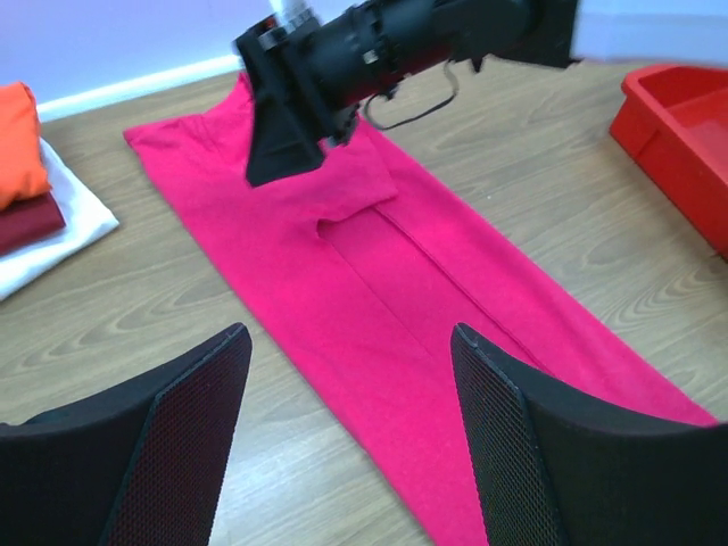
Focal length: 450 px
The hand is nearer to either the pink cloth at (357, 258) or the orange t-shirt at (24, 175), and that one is the pink cloth.
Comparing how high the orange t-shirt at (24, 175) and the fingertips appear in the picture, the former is higher.
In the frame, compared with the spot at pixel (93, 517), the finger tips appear higher.
